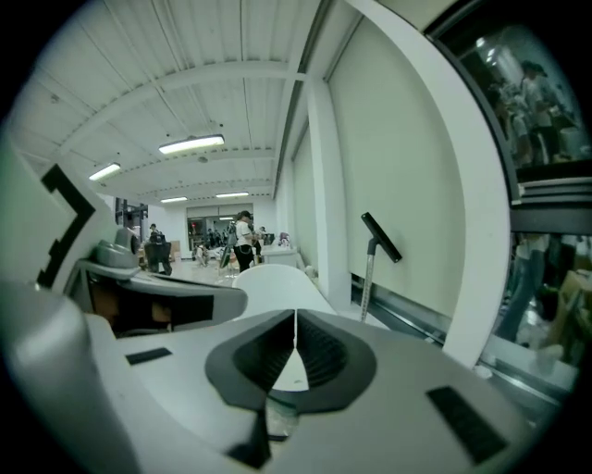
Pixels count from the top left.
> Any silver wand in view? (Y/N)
Y
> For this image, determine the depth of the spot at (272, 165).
Approx. 12.5 feet
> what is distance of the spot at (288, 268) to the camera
Approx. 5.0 feet
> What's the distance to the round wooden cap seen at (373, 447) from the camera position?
Can't see any round wooden cap
